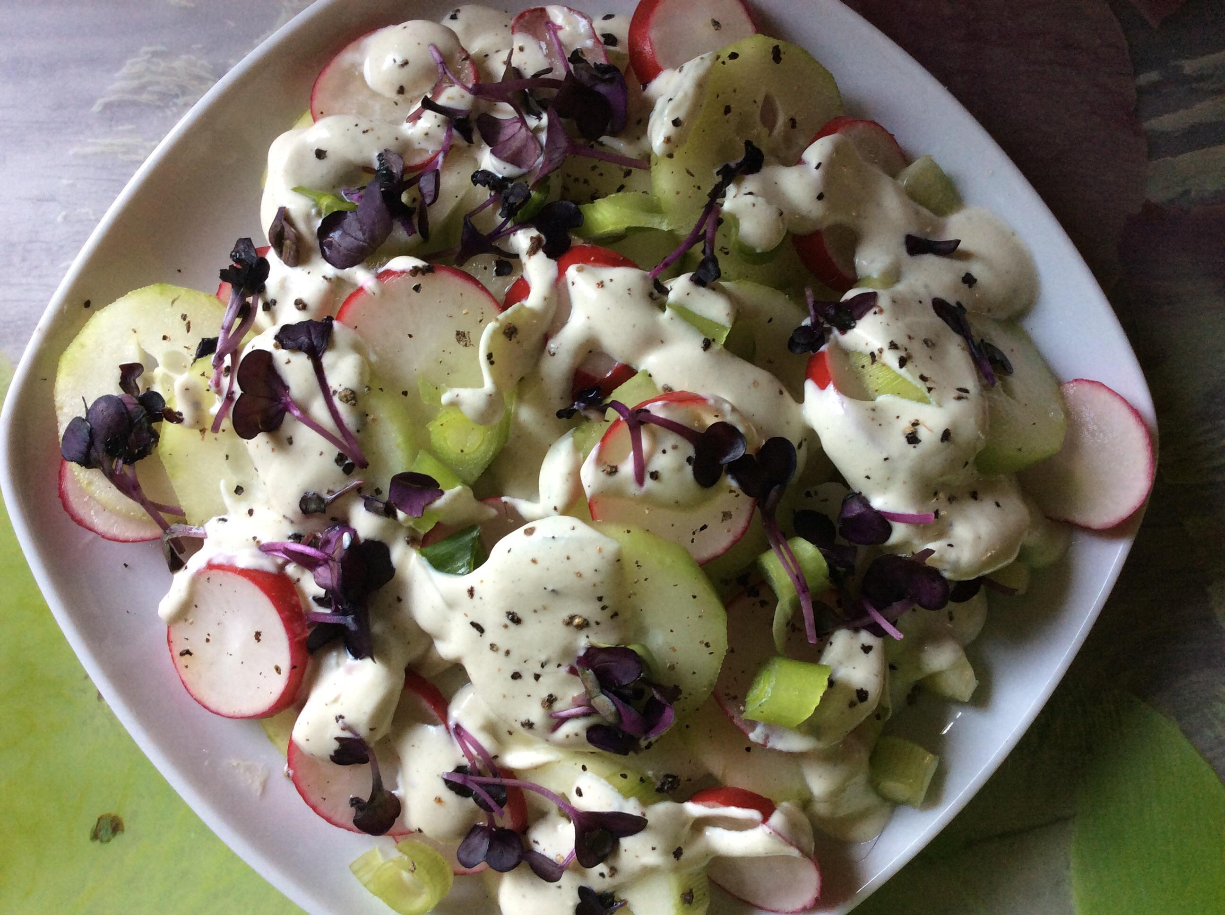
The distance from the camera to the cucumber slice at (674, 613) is 224 millimeters.
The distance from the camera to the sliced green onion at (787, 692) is 228 millimeters.
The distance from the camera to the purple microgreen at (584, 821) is 229 millimeters.
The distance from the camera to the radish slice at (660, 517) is 228 millimeters.
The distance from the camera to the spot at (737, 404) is 232 millimeters.
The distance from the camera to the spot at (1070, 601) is 254 millimeters.
